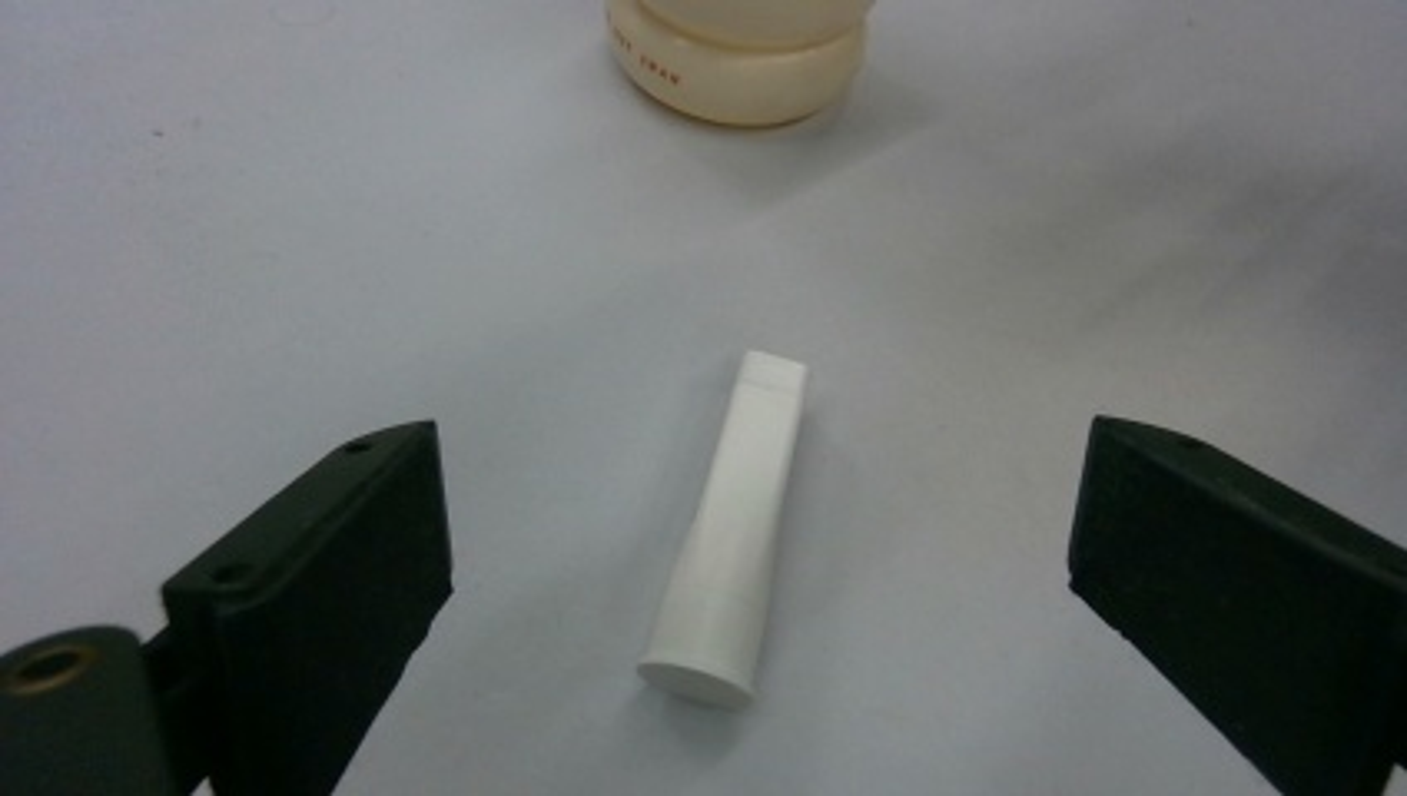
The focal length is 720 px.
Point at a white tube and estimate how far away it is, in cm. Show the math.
Pixel: (731, 532)
Edges: (689, 699), (801, 366)
Size in pixels = sqrt((801 - 689)^2 + (699 - 366)^2) = 351 px
Real size: about 9.2 cm
Distance = focal length * real size / size in pixels = 720 * 9.2 / 351 = 18.9 cm
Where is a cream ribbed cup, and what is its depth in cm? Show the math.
Pixel: (741, 64)
Edges: (618, 64), (857, 64)
Size in pixels = 857 - 618 = 239 px
Real size: about 9.2 cm
Distance = focal length * real size / size in pixels = 720 * 9.2 / 239 = 27.7 cm
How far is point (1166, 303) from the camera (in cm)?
25.8
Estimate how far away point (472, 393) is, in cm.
21.2
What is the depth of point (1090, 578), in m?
0.092
